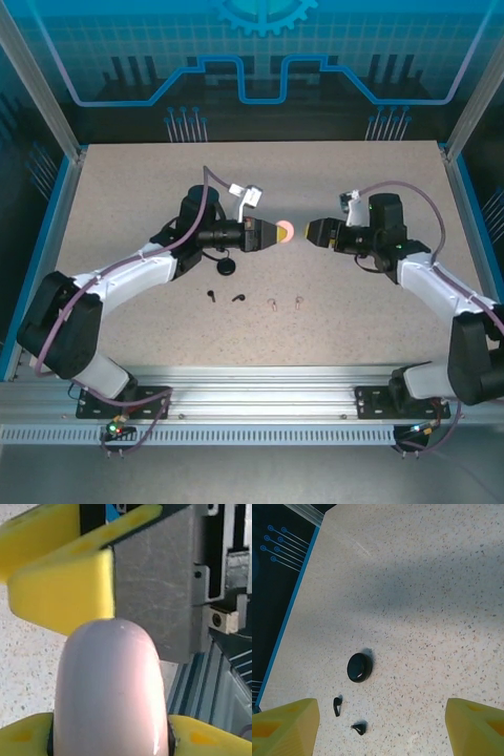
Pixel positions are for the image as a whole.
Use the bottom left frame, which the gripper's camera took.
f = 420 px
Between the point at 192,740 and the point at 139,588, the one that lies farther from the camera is the point at 139,588.
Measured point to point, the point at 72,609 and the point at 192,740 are 7.2 centimeters apart.
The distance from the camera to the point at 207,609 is 17.0 centimeters.
